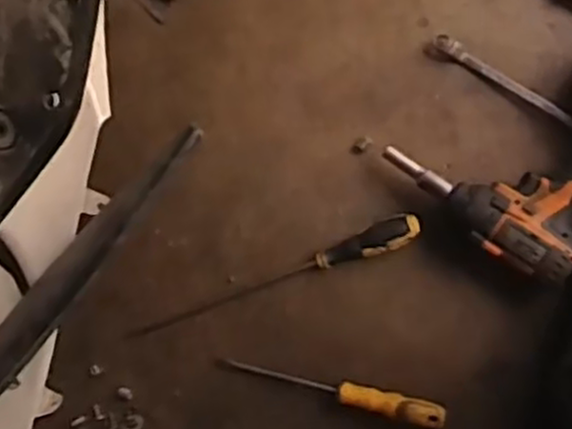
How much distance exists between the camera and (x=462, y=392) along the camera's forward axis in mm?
774

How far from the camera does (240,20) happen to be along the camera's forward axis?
0.79m

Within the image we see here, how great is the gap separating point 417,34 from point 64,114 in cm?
41.4

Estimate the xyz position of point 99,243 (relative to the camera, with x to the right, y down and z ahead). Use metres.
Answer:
(-0.180, 0.028, 0.716)

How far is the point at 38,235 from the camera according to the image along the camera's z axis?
78.2 cm

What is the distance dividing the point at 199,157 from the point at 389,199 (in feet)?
0.71

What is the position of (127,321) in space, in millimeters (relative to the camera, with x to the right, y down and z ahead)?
(-181, 123, 845)

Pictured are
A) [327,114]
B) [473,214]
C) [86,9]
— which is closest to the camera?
[86,9]

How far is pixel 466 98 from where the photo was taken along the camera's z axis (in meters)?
0.76

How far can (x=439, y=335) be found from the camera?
77.1 centimetres

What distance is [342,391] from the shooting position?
2.532 feet

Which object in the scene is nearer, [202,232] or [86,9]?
[86,9]

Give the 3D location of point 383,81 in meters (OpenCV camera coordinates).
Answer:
(0.102, -0.140, 0.771)

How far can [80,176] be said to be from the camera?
781 mm

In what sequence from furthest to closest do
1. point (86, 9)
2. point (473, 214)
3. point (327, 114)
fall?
point (327, 114), point (473, 214), point (86, 9)

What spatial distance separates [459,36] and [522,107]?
0.321ft

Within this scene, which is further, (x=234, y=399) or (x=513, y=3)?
(x=234, y=399)

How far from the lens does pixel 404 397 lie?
0.76 metres

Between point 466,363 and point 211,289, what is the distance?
289mm

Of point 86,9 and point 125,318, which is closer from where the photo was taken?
point 86,9

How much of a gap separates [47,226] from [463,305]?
44.4cm

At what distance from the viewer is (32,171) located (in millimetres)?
502

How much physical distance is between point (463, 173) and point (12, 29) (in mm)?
469
